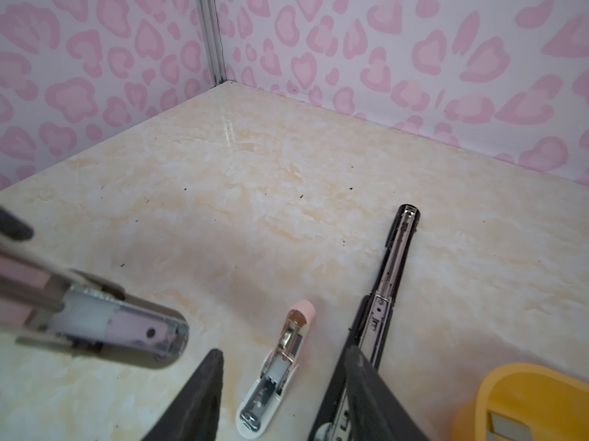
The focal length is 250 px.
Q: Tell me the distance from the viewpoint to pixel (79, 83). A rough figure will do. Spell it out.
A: forty-nine centimetres
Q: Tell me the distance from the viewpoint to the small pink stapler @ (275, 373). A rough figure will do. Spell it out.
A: twenty-one centimetres
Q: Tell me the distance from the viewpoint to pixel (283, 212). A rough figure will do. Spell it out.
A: thirty-seven centimetres
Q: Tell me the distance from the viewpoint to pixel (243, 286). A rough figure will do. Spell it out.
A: twenty-nine centimetres
